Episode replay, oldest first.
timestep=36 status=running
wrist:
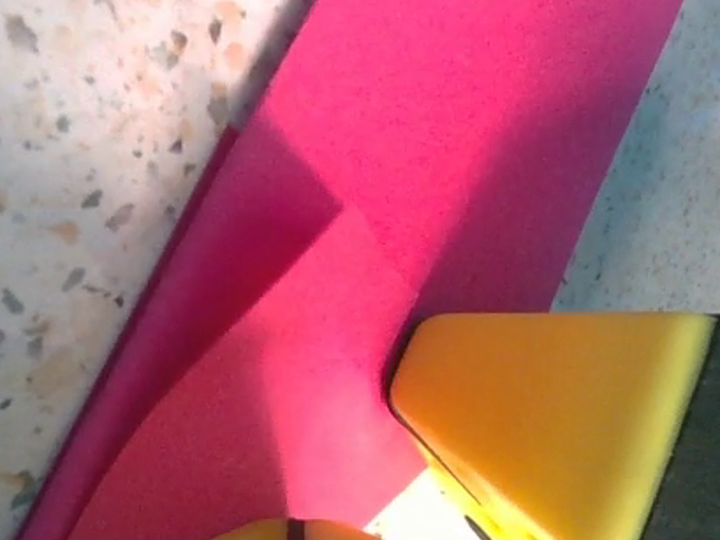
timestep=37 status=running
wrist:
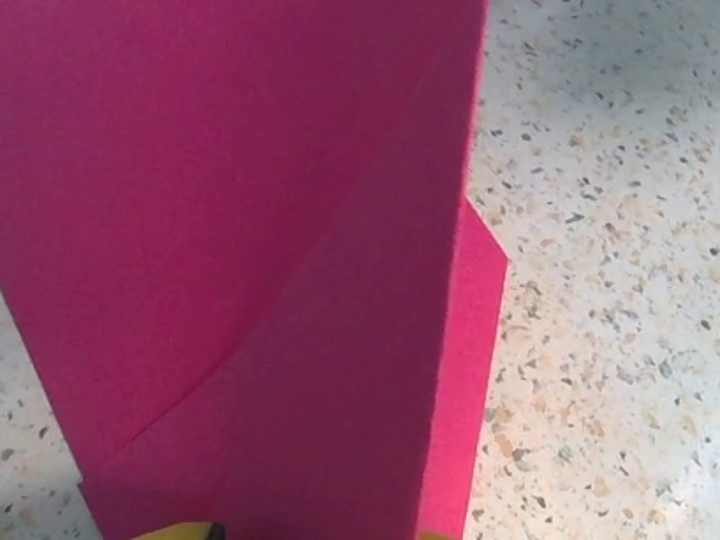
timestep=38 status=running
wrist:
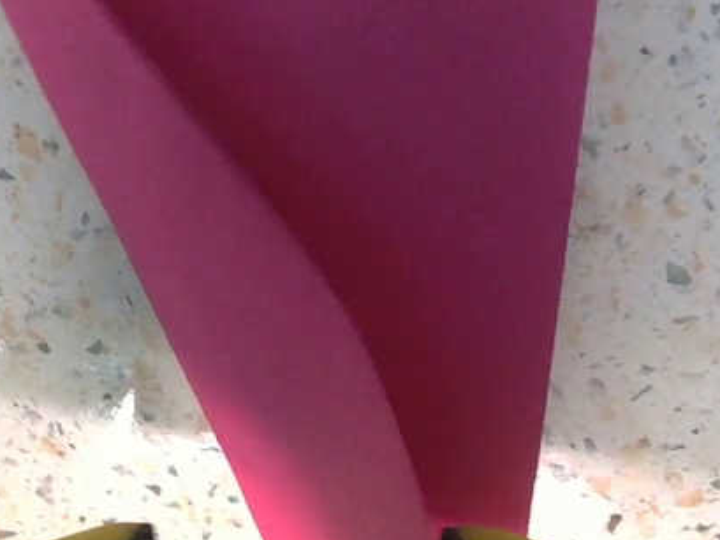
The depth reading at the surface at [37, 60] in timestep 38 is 3.6 inches.
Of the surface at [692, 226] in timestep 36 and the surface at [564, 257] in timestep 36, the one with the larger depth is the surface at [692, 226] in timestep 36.
